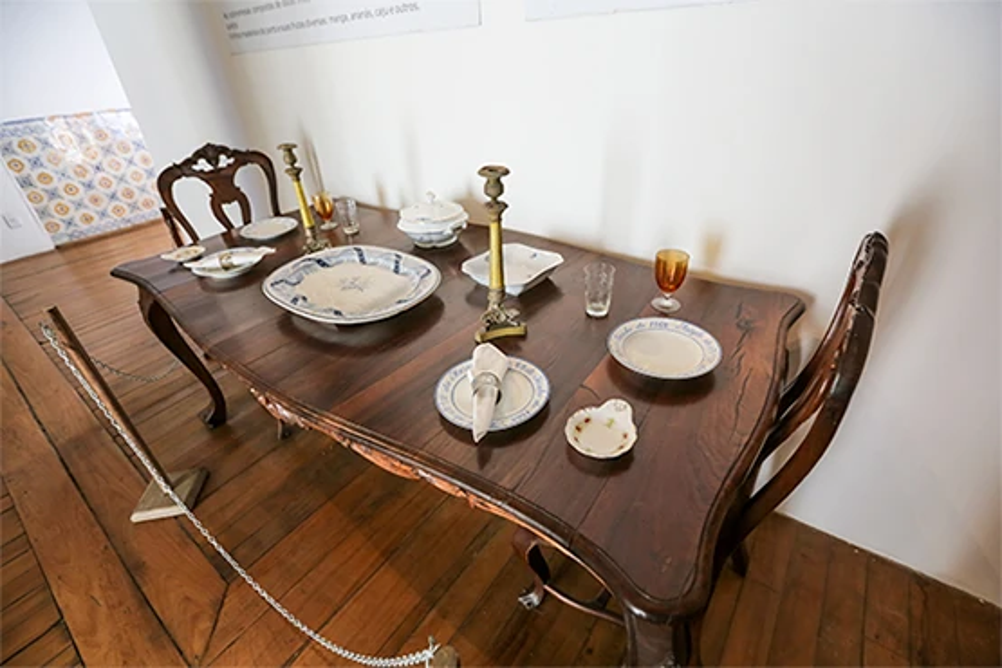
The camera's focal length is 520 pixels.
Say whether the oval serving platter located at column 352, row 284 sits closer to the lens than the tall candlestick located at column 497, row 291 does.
no
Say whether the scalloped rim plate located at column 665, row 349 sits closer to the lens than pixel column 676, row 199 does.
yes
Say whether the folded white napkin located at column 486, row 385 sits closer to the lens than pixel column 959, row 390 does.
yes
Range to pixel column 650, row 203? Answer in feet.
4.5
